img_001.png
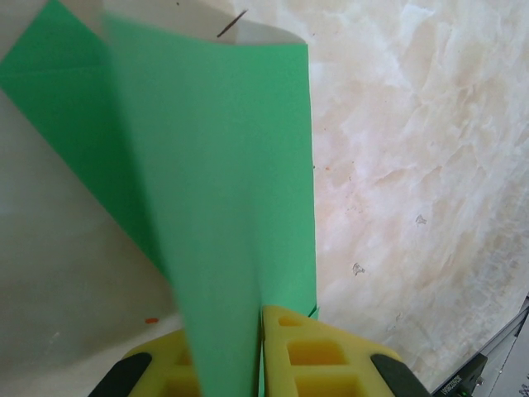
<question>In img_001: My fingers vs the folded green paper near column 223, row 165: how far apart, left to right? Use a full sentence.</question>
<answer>Compared with the fingertips, the folded green paper near column 223, row 165 sits off to the side by 0.010 m to the left.</answer>
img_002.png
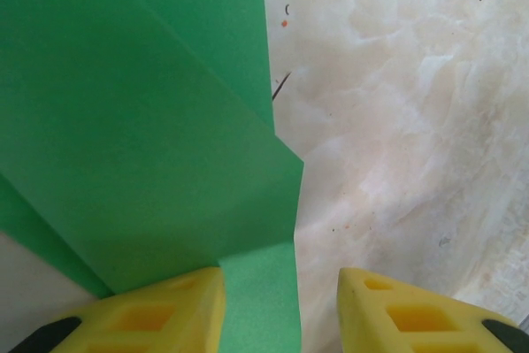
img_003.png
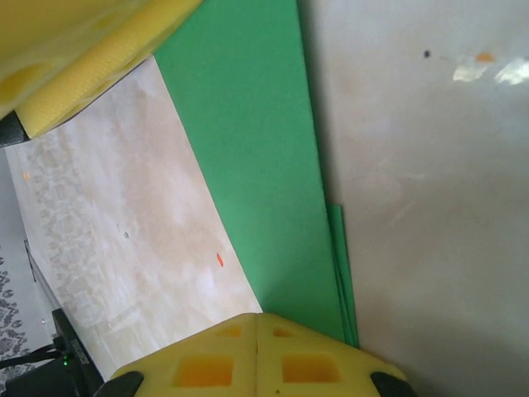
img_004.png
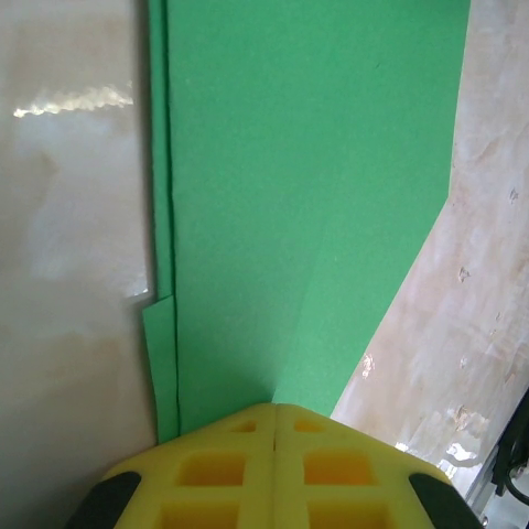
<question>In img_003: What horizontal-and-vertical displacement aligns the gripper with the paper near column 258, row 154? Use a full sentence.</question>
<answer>To center the paper near column 258, row 154 on the tool axis, the gripper moves 0.001 m to the left and 0.046 m up.</answer>
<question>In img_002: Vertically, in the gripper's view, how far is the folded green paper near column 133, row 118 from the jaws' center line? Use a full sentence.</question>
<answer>The tool-frame vertical offset from the gripper line to the folded green paper near column 133, row 118 comes out to 0.050 m up.</answer>
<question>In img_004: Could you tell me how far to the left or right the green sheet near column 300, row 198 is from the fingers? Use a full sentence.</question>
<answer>The off-center distance of the green sheet near column 300, row 198 from the gripper centerline is 0.004 m to the right.</answer>
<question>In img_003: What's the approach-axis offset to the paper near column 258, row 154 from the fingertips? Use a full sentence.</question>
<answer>In the gripper's forward direction, the gap from the tips to the paper near column 258, row 154 measures 0.006 m.</answer>
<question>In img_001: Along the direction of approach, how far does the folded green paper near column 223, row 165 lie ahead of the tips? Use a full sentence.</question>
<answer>In the gripper's forward direction, the gap from the tips to the folded green paper near column 223, row 165 measures 0.008 m.</answer>
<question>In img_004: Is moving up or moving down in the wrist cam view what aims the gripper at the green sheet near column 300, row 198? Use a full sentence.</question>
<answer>For the fingers to point right at the green sheet near column 300, row 198, the wrist-cam view says move up.</answer>
